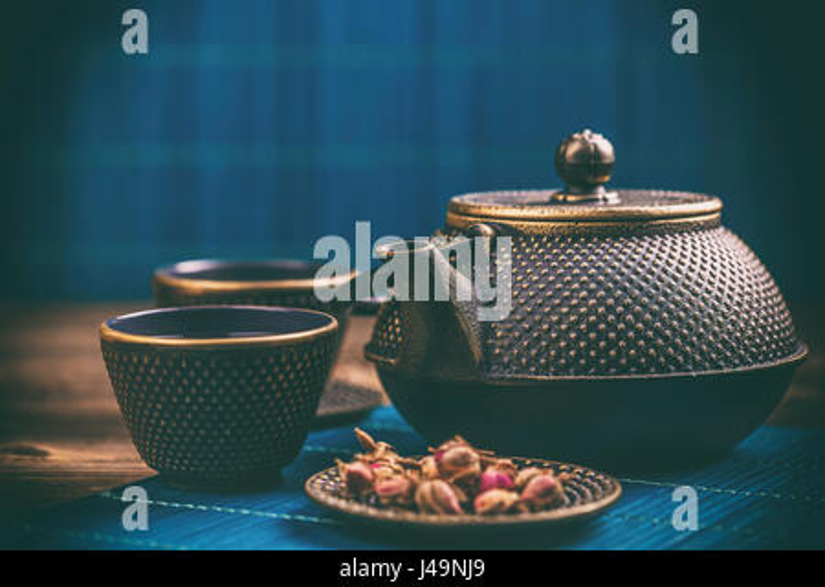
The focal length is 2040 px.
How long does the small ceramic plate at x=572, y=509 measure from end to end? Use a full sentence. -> In the real world, the longest dimension of the small ceramic plate at x=572, y=509 is about 9.5 cm.
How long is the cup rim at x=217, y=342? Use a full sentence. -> The overall length of the cup rim at x=217, y=342 works out to 7.7 cm.
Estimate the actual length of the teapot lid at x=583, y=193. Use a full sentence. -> Measured along its longest side, the teapot lid at x=583, y=193 is about 9.3 cm.
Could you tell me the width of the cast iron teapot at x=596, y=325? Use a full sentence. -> The cast iron teapot at x=596, y=325 measures 13.8 cm across.
